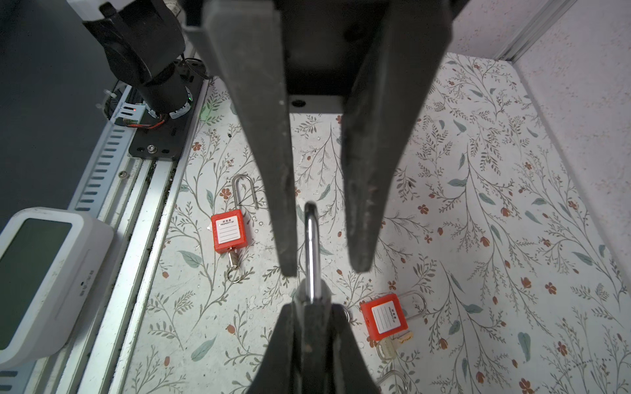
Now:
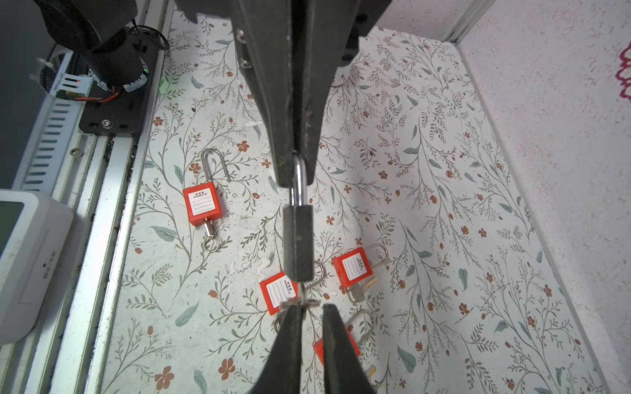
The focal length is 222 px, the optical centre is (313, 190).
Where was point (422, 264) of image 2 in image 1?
[469, 320]
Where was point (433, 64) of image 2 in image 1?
[485, 86]
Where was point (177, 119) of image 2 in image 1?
[213, 144]
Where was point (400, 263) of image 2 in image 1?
[442, 317]
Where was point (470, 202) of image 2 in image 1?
[533, 248]
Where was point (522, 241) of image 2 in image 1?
[609, 304]
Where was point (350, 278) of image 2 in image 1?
[380, 330]
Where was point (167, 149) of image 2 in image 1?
[202, 174]
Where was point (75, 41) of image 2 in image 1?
[130, 76]
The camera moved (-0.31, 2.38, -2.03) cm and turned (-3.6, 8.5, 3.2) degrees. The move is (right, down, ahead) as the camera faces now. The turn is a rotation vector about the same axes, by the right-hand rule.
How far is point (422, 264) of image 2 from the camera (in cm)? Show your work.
Match in image 1: (469, 320)
Lens distortion: small, but non-square pixels can throw off triangulation
Depth by eye ≈ 36.0 cm
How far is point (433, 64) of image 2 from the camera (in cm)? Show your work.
Match in image 1: (485, 86)
Lens distortion: small, but non-square pixels can throw off triangulation
Depth by eye ≈ 56.6 cm
